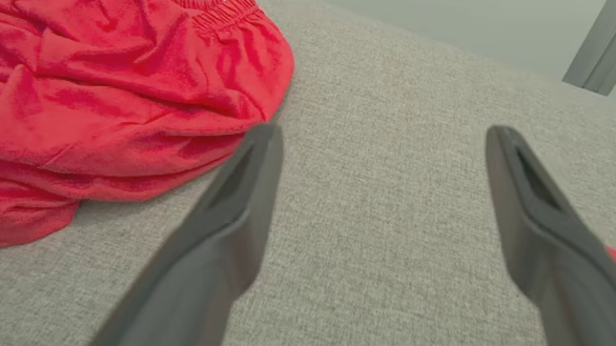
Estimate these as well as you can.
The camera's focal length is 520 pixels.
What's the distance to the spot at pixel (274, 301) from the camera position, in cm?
Roughly 21 centimetres.
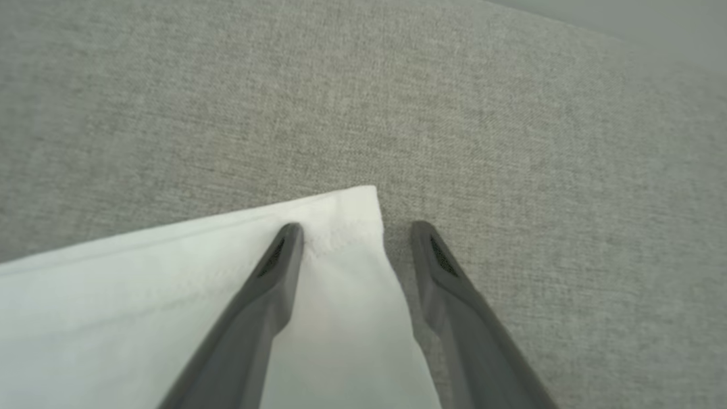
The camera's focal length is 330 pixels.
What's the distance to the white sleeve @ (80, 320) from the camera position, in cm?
Roughly 8 centimetres.
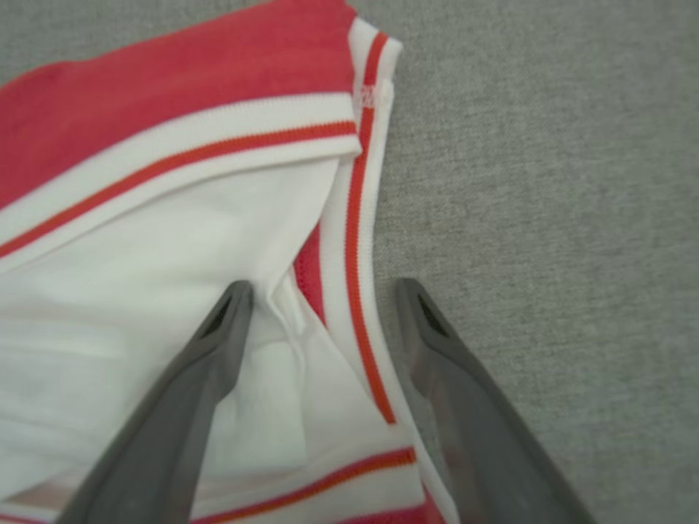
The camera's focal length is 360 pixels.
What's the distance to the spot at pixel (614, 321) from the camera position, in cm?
Roughly 10 centimetres.
